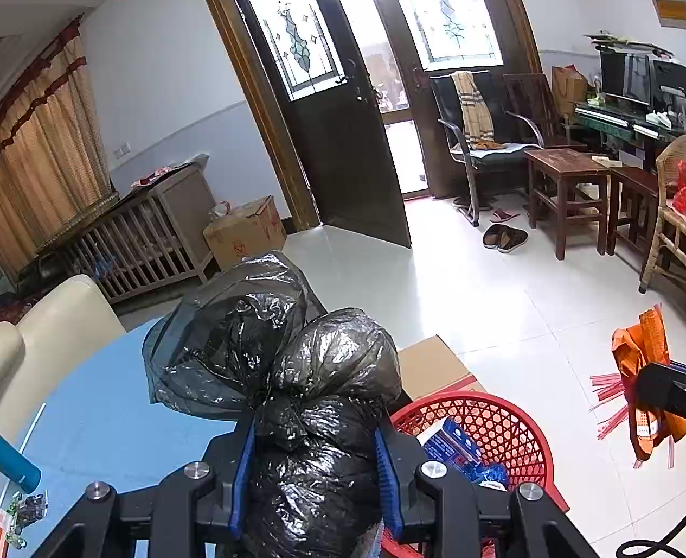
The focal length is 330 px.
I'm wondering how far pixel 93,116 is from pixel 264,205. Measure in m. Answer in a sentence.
They're about 1.76 m apart.
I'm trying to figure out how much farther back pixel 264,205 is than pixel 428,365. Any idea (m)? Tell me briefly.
Close to 1.65 m.
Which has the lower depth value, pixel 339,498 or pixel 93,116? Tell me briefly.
Should be pixel 339,498.
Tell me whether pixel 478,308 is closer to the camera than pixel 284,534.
no
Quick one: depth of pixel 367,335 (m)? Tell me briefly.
Roughly 0.10 m.
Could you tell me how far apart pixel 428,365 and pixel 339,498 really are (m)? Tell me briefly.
Best guess: 0.58 m.
